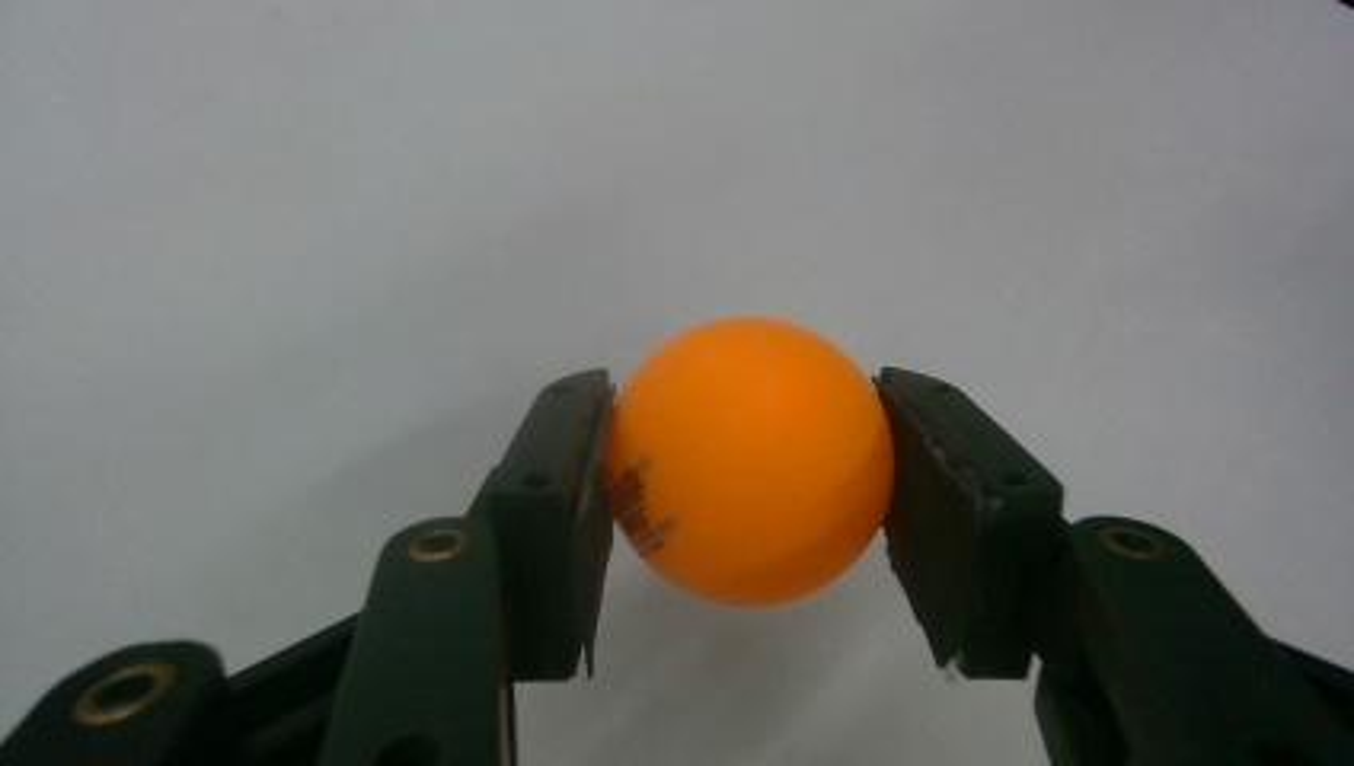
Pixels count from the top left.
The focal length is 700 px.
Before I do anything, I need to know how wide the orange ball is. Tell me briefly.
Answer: The orange ball is approximately 3.3 centimeters in width.
